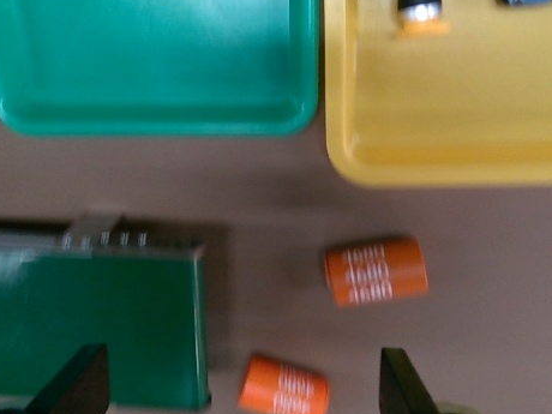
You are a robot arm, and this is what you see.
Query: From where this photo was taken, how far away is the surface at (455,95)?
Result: Estimated at 35.2 centimetres.
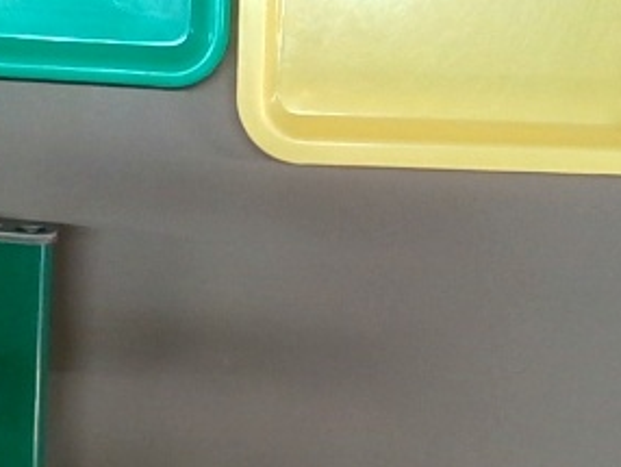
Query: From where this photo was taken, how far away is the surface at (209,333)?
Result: Estimated at 51.3 centimetres.
